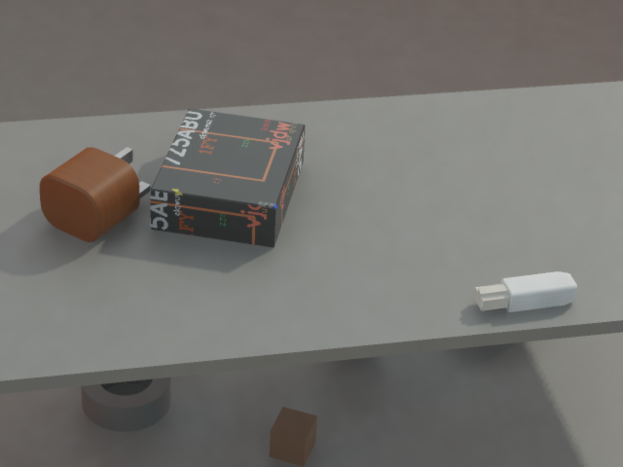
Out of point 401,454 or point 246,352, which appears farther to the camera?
point 401,454

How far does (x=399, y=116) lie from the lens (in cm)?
94.9

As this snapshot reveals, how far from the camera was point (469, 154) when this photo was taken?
3.014ft

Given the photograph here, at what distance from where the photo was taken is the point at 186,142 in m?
0.864

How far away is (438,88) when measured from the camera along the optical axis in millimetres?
3504

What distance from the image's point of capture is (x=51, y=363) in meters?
0.751

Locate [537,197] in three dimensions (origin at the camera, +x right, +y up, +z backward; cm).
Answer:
(13.1, 2.0, -88.5)

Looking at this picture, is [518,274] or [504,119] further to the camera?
[504,119]

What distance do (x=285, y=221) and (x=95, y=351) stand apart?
148 mm

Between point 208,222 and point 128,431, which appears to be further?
point 128,431

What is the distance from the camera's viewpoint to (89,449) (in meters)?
0.888

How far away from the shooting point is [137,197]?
0.839m

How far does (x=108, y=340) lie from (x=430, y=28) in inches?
119.53

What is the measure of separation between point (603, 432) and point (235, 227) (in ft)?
0.868

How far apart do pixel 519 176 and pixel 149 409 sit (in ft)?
0.840

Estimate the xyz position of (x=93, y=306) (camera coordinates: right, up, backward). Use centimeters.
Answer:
(-11.2, -3.8, -78.7)

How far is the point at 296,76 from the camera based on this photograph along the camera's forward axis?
3515 millimetres
